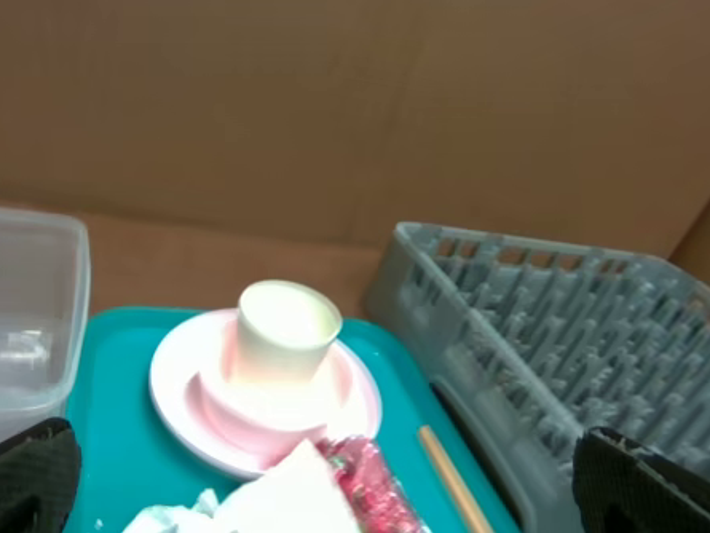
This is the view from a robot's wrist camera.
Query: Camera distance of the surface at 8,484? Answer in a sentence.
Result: The distance from the camera to the surface at 8,484 is 7 centimetres.
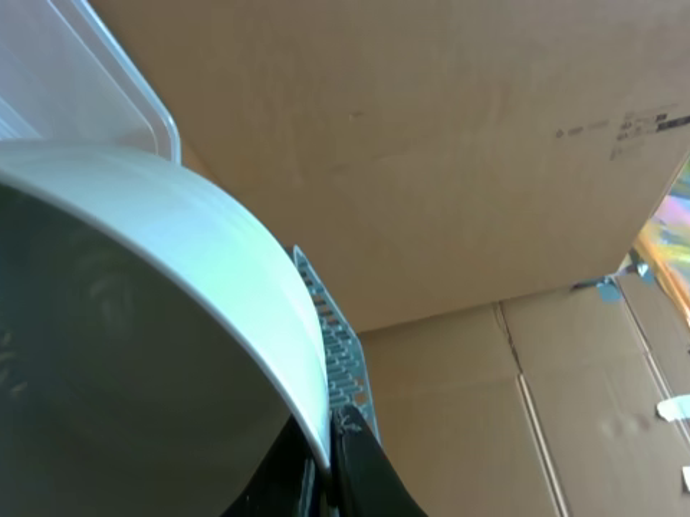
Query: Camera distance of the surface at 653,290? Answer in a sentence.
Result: The distance from the camera to the surface at 653,290 is 121 centimetres.
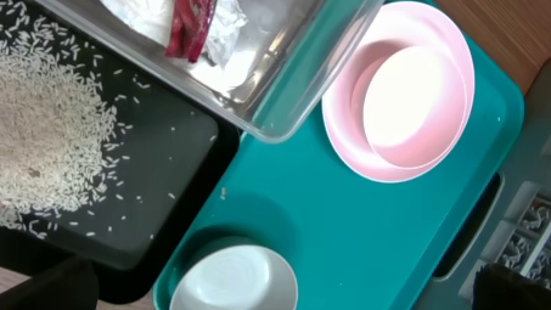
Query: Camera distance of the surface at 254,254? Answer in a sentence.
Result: The distance from the camera to the surface at 254,254 is 41 centimetres.
